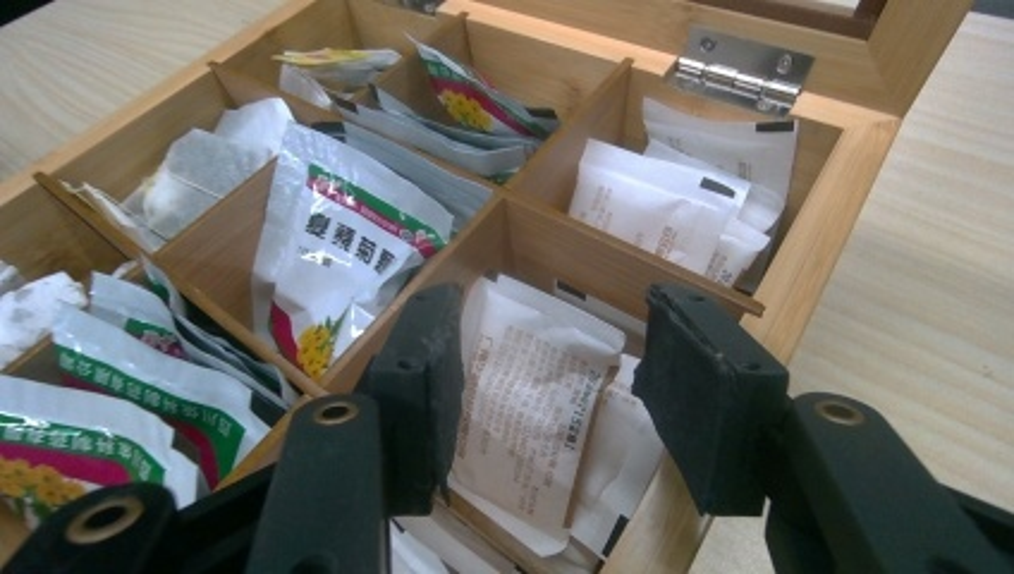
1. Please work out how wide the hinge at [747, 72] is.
2.0 centimetres
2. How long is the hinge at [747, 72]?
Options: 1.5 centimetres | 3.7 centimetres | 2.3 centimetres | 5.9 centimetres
3.7 centimetres
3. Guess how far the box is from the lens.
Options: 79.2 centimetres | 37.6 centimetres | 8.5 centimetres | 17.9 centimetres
17.9 centimetres
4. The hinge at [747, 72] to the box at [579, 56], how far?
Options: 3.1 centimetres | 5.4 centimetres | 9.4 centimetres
5.4 centimetres
